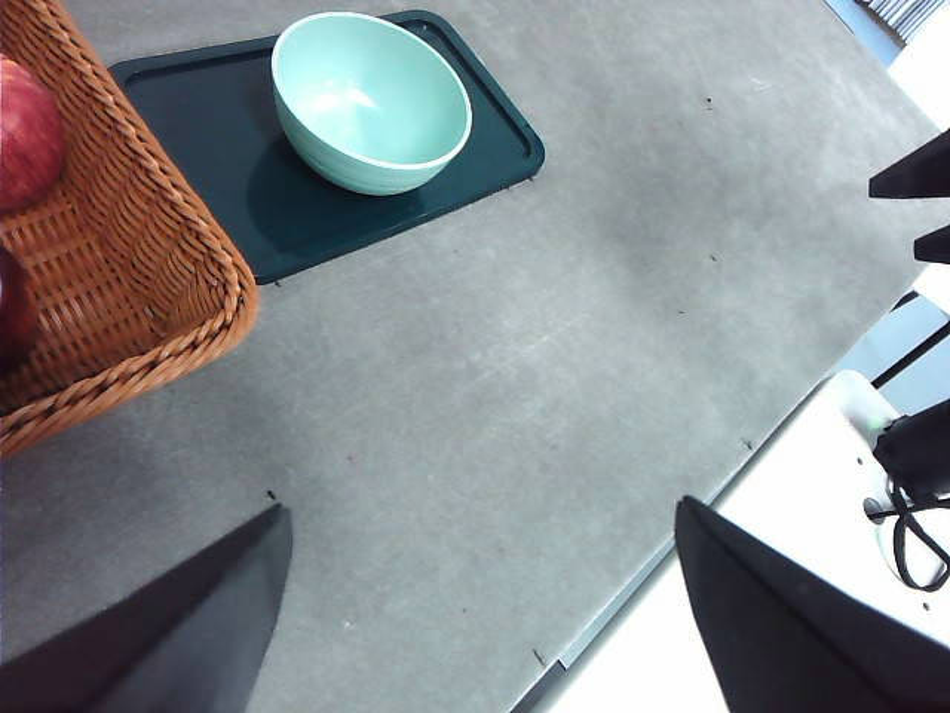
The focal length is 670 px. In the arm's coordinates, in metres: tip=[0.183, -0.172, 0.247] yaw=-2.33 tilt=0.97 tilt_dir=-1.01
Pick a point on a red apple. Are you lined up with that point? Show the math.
Red apple: pixel (31, 125)
Spot straight below the gripper: (315, 682)
Gap right in the picture ≈ -0.162 m
Gap up in the picture ≈ 0.204 m
Picture right, in the arm's axes = (cos(yaw), sin(yaw)) = (cos(-2.33), sin(-2.33)) = (-0.688, -0.725)
Picture up, in the arm's axes = (-sin(yaw), cos(yaw)) = (0.725, -0.688)
Move = gap right × picture right + gap up × picture up = -0.162 × (-0.688, -0.725) + 0.204 × (0.725, -0.688) = (0.259, -0.023) m
New position = tip + move = (0.183, -0.172) + (0.259, -0.023) = (0.442, -0.195) m
Length of the move = √(0.259² + (-0.023)²) = 0.260 m
Lined up (within 0.02 m)? 0.260 ≥ 0.02, so no
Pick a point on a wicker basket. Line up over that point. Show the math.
Wicker basket: pixel (143, 288)
Spot straight below the gripper: (315, 682)
Gap right in the picture ≈ -0.112 m
Gap up in the picture ≈ 0.171 m
Picture right, in the arm's axes = (cos(yaw), sin(yaw)) = (cos(-2.33), sin(-2.33)) = (-0.688, -0.725)
Picture up, in the arm's axes = (-sin(yaw), cos(yaw)) = (0.725, -0.688)
Move = gap right × picture right + gap up × picture up = -0.112 × (-0.688, -0.725) + 0.171 × (0.725, -0.688) = (0.201, -0.036) m
New position = tip + move = (0.183, -0.172) + (0.201, -0.036) = (0.384, -0.208) m
Length of the move = √(0.201² + (-0.036)²) = 0.204 m
Lined up already (within 0.02 m)? 0.204 ≥ 0.02, so no
